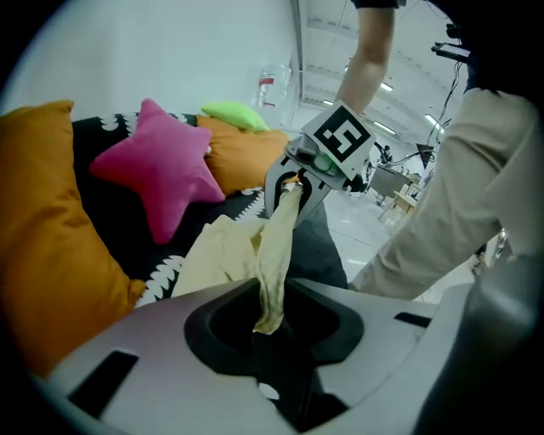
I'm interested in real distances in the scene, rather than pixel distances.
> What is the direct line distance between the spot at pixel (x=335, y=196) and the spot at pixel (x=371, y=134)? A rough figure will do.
About 214 cm
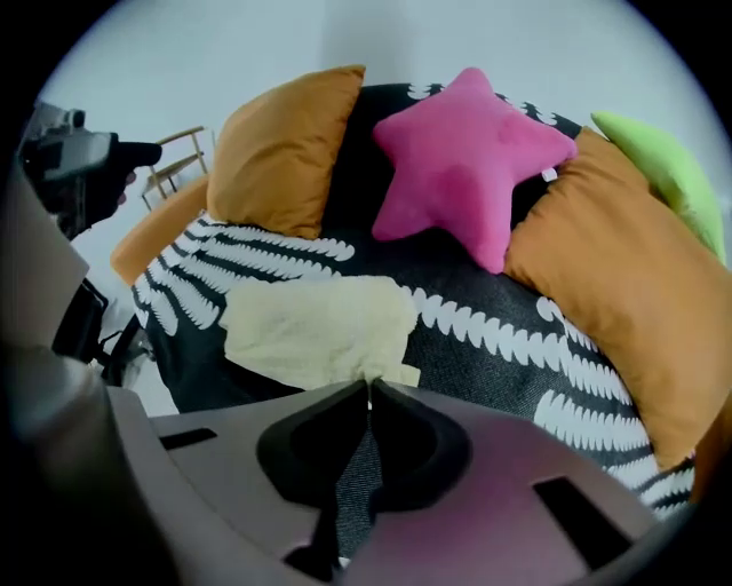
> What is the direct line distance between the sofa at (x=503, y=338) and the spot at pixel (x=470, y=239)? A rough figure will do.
About 15 cm
